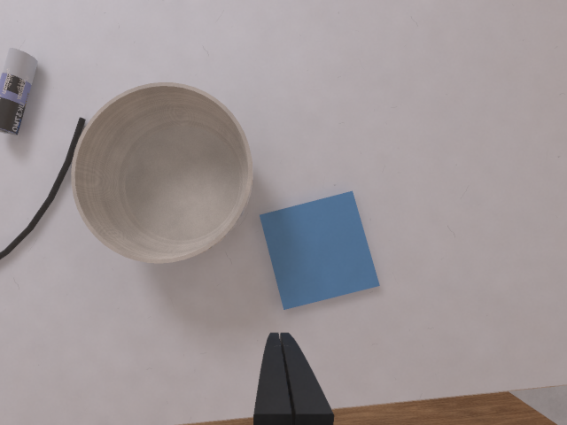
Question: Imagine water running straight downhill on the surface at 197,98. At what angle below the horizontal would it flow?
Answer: 86°.

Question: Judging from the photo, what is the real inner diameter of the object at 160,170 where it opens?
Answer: 0.111 meters.

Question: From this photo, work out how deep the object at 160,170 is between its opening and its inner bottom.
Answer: 0.040 meters.

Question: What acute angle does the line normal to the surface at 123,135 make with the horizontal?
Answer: 18°.

